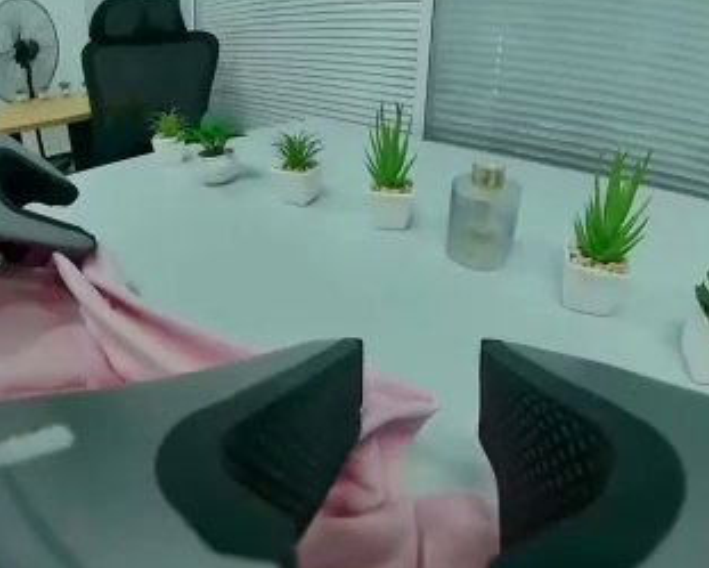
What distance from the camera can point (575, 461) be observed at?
0.072 metres

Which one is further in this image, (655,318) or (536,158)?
(536,158)

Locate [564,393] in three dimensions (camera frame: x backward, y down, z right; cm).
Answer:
(-7.8, 3.0, 5.0)

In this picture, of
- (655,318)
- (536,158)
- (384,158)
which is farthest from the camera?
(536,158)

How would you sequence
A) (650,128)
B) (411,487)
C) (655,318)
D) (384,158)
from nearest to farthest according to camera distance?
(411,487)
(655,318)
(384,158)
(650,128)

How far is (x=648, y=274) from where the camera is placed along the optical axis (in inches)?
10.90

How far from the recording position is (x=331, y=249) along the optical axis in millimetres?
350

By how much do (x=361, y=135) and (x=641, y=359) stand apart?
0.691 meters

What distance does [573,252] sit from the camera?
244mm

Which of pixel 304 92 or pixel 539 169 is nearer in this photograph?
pixel 539 169

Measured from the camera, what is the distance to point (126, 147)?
110.2 centimetres

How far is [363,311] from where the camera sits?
279mm

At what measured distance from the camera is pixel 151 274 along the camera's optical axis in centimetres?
31.5

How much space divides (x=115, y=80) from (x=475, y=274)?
4.449 feet

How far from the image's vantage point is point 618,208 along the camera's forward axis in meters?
0.211

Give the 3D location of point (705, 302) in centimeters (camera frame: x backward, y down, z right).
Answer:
(-16.6, 3.1, 22.7)

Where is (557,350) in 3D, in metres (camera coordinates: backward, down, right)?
(-0.228, 0.055, 0.141)

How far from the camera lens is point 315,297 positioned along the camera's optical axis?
0.293 m

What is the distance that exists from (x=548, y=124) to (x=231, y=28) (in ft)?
3.683

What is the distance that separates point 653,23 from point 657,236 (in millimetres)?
415

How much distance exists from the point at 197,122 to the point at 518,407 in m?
1.333

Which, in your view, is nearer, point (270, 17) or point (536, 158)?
point (536, 158)

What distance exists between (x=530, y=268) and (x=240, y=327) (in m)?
0.259
